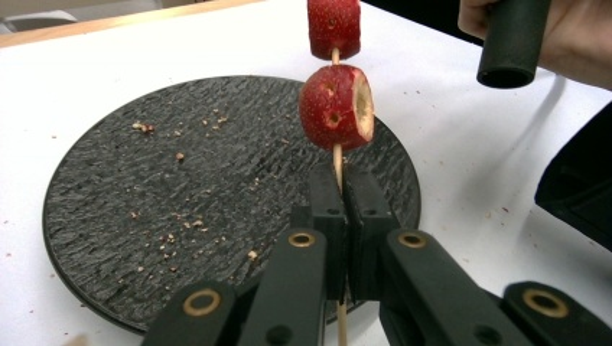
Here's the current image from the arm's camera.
1. What is the depth value of the spot at pixel (378, 91)? Answer in a sentence.
From where the picture was taken, the spot at pixel (378, 91) is about 31.1 cm away.
2. What is the depth value of the spot at pixel (427, 72)? Answer in a sentence.
From where the picture was taken, the spot at pixel (427, 72) is about 35.1 cm away.
3. What is the depth value of the spot at pixel (49, 64)? Answer in a sentence.
From where the picture was taken, the spot at pixel (49, 64) is about 29.2 cm away.
4. What is the depth value of the spot at pixel (342, 268)? Answer in a sentence.
From where the picture was taken, the spot at pixel (342, 268) is about 8.1 cm away.
